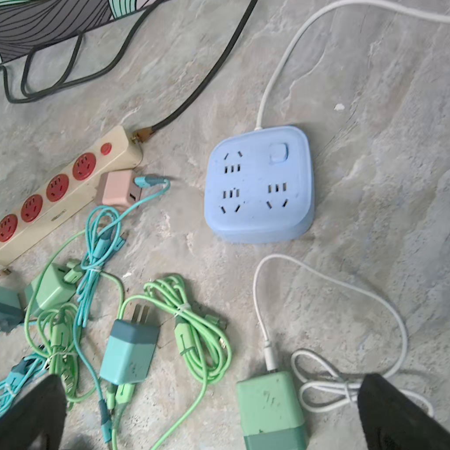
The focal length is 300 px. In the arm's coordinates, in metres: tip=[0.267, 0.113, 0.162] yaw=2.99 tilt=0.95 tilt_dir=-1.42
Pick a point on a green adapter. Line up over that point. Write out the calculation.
Green adapter: pixel (272, 413)
Going straight down, the gripper lands at: (282, 378)
Error right in the image ≈ -0.009 m
Error up in the image ≈ -0.021 m
Image right, in the arm's axes = (cos(yaw), sin(yaw)) = (cos(2.99), sin(2.99)) = (-0.989, 0.151)
Image up, in the arm's axes = (-sin(yaw), cos(yaw)) = (-0.151, -0.989)
Move = error right × image right + error up × image up = -0.009 × (-0.989, 0.151) + (-0.021) × (-0.151, -0.989) = (0.012, 0.019) m
New position = tip + move = (0.267, 0.113) + (0.012, 0.019) = (0.279, 0.132) m
Distance to move = √(0.012² + 0.019²) = 0.022 m
Lined up before moving (within 0.02 m)? 0.022 ≥ 0.02, so no
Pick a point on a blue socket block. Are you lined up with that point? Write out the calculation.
Blue socket block: pixel (261, 181)
Going straight down, the gripper lands at: (282, 378)
Error right in the image ≈ -0.003 m
Error up in the image ≈ 0.149 m
Image right, in the arm's axes = (cos(yaw), sin(yaw)) = (cos(2.99), sin(2.99)) = (-0.989, 0.151)
Image up, in the arm's axes = (-sin(yaw), cos(yaw)) = (-0.151, -0.989)
Move = error right × image right + error up × image up = -0.003 × (-0.989, 0.151) + 0.149 × (-0.151, -0.989) = (-0.020, -0.148) m
New position = tip + move = (0.267, 0.113) + (-0.020, -0.148) = (0.247, -0.035) m
Distance to move = √((-0.020)² + (-0.148)²) = 0.149 m
Lined up (within 0.02 m)? 0.149 ≥ 0.02, so no
